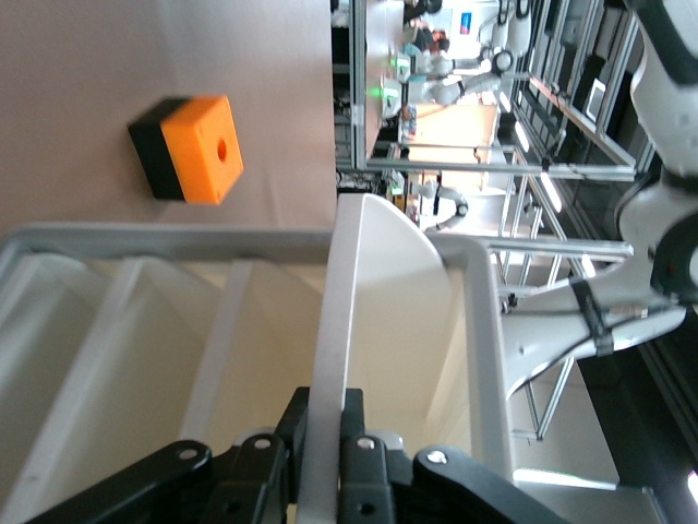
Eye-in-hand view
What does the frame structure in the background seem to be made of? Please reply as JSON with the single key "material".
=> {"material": "metal"}
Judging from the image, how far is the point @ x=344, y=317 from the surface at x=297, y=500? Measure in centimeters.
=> 6.3
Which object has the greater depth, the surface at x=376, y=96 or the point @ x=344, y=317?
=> surface at x=376, y=96
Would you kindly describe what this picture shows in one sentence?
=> A black gripper is holding the edge of a pale, divided container beside a table with an orange and black block on it, while robot arms and metal frames fill the background.
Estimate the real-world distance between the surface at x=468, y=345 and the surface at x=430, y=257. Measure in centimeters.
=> 5.2
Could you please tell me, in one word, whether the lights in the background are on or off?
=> On
